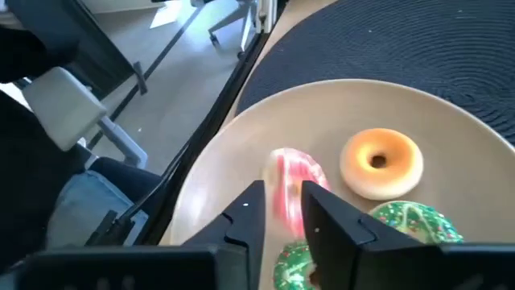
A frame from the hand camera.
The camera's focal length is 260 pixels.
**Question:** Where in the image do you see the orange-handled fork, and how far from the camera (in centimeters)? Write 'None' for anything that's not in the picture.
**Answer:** None

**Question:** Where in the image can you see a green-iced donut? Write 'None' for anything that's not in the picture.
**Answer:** (415,221)

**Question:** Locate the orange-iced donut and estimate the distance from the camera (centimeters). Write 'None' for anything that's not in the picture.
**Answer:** (381,164), 16 cm

